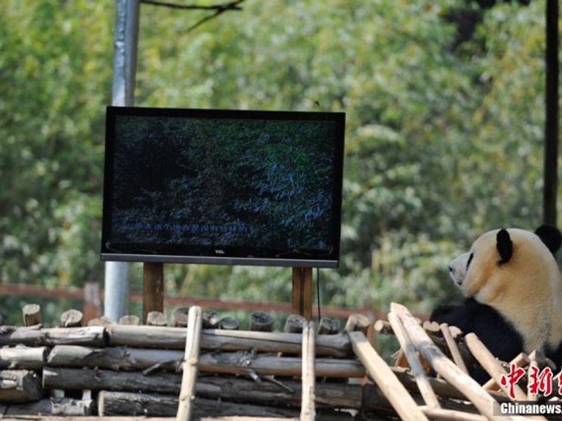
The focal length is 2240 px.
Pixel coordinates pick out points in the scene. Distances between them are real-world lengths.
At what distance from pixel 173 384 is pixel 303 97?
1625 cm

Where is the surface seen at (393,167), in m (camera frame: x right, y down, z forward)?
(1.36, -0.52, 27.07)

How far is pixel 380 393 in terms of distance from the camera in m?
10.3

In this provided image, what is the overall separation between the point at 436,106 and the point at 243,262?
16236 millimetres

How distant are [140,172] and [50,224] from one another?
15.2 meters

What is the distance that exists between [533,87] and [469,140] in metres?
1.29

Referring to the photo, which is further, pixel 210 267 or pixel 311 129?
pixel 210 267

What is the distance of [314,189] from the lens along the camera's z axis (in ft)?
37.7

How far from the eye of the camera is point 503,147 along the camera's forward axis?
89.2 ft

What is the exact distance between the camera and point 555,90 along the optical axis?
1689cm

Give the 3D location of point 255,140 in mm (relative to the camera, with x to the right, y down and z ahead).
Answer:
(-132, -364, 11564)

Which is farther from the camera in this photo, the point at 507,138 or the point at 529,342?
the point at 507,138

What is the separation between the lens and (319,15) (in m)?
26.8

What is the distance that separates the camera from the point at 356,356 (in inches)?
414

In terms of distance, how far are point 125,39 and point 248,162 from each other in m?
2.81

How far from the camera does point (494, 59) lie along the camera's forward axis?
28.1 metres

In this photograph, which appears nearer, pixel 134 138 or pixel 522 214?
pixel 134 138

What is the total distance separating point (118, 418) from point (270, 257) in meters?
1.60

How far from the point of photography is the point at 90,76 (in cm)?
2725

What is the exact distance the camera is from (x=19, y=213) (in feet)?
87.7

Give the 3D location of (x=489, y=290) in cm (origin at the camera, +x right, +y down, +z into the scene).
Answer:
(111, 43, 1193)
